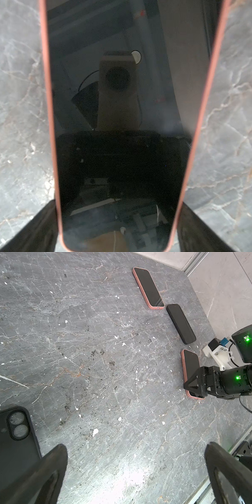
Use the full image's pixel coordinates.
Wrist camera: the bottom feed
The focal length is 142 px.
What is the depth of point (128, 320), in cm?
39.4
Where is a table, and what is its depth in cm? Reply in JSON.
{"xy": [66, 339], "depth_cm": 28.5}
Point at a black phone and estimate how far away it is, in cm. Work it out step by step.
Location: (181, 323)
Opposite edges: (171, 304), (191, 343)
Size in pixels = sqrt((191 - 171)^2 + (343 - 304)^2) = 44 px
Actual size: about 15.2 cm
Depth = focal length * actual size / size in pixels = 142 * 15.2 / 44 = 49.1 cm
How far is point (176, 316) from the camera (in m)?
0.509
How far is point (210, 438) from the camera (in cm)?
40.0
